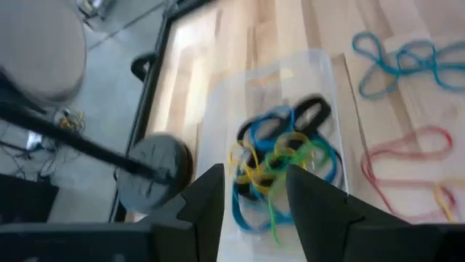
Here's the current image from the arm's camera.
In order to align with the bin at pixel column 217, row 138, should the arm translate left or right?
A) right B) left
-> B) left
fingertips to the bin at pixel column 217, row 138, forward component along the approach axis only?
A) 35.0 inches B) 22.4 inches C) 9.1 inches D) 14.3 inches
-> C) 9.1 inches
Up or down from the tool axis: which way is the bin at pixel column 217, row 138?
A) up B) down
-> B) down
